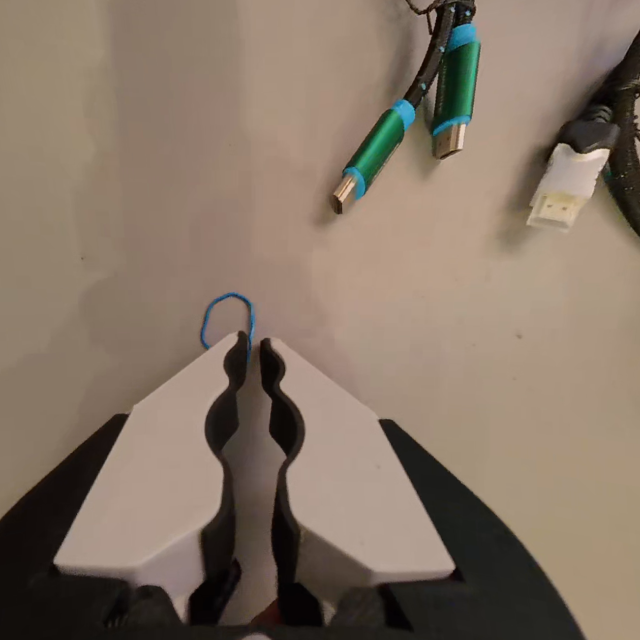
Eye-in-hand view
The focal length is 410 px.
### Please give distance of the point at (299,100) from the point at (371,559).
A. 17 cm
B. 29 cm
A

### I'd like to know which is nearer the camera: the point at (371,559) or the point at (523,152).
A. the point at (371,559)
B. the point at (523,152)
A

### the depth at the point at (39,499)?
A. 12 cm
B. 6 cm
B

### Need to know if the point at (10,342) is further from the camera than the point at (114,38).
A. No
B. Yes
A

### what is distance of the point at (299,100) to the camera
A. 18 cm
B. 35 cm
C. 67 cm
A

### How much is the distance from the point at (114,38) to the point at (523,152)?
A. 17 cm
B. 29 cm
A

